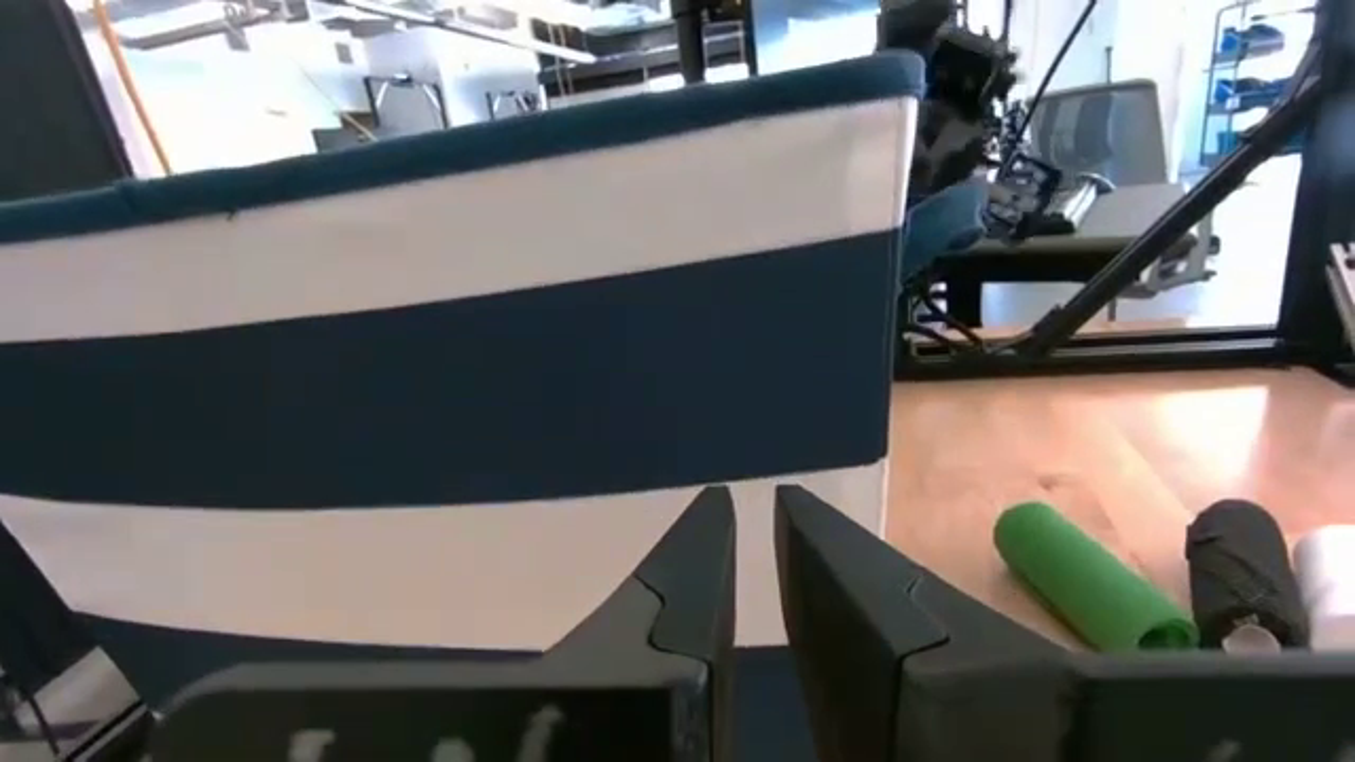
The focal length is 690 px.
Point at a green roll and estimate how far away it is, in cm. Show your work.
Pixel: (1104, 600)
Edge pixels: (1067, 621), (1115, 559)
Span in pixels = sqrt((1115 - 1067)^2 + (621 - 559)^2) = 78 px
True span: about 3.8 cm
Distance from the camera = focal length * true span / span in pixels = 690 * 3.8 / 78 = 33.6 cm
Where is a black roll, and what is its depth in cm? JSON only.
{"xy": [1243, 585], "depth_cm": 29.7}
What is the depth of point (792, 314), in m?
0.180
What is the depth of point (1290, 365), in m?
0.593
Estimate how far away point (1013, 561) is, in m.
0.376
